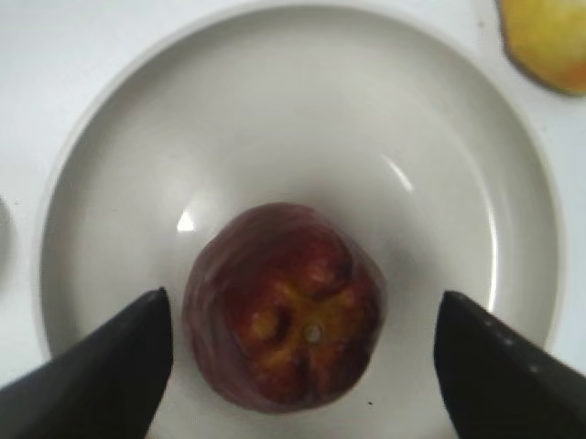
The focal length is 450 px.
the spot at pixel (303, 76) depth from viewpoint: 205 mm.
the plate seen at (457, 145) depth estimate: 216 mm.
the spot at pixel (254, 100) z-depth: 202 mm.
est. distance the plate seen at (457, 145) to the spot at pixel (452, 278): 64 mm.
